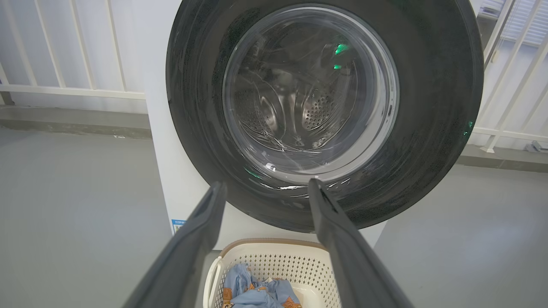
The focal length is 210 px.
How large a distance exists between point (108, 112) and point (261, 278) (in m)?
1.313

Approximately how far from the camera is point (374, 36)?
34.2cm

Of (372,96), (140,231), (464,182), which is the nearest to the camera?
(372,96)

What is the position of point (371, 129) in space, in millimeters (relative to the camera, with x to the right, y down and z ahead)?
(195, -38, 425)

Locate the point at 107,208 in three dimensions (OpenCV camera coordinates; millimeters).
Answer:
(-556, 203, 707)

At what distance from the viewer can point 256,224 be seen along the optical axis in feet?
1.783

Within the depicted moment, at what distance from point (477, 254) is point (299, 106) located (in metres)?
0.773

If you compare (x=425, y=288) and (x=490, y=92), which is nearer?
(x=425, y=288)

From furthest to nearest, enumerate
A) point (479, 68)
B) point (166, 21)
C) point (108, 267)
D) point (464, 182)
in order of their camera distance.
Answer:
1. point (464, 182)
2. point (108, 267)
3. point (166, 21)
4. point (479, 68)

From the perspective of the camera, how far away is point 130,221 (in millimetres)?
669

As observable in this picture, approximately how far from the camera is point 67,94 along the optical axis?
113.9 cm

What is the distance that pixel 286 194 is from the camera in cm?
45.0

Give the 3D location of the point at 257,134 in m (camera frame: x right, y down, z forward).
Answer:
(-0.032, -0.030, 0.455)

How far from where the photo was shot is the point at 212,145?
409 millimetres

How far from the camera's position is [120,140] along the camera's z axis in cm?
113.4

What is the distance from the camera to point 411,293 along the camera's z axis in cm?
53.6

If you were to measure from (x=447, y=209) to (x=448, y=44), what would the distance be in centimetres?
82.5

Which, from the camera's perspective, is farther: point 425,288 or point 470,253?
point 470,253

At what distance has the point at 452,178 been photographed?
1059 millimetres

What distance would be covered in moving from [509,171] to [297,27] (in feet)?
5.203

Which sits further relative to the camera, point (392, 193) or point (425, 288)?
point (425, 288)

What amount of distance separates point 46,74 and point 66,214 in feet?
3.021

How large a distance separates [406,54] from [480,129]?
1.310 meters
